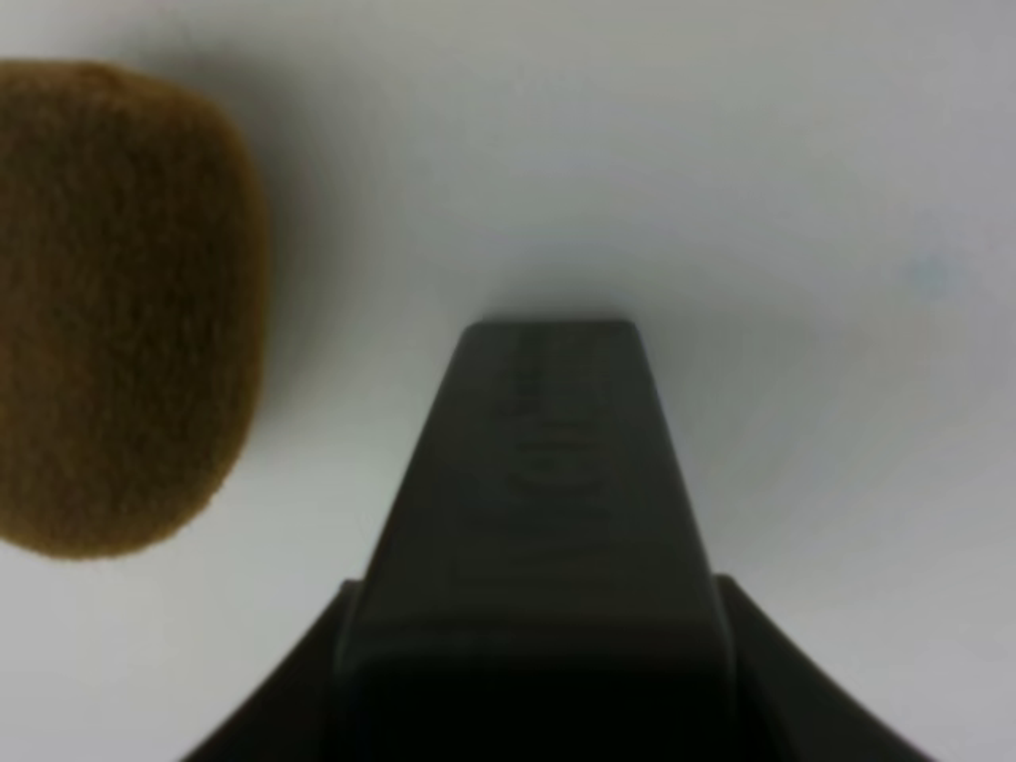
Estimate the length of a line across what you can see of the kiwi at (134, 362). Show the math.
True span ≈ 7.1 cm
Endpoints: (134, 73), (134, 551)
Apparent span = 551 - 73 = 478 px
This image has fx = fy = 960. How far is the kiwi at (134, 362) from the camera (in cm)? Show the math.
Distance = focal length · true span / apparent span = 960 · 7.1 / 478 = 14.3 cm
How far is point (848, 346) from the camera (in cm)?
18.8
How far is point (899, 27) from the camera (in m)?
0.171
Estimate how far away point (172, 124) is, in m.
0.136
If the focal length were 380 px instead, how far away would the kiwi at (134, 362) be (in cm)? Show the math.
Distance = focal length · true span / apparent span = 380 · 7.1 / 478 = 5.6 cm
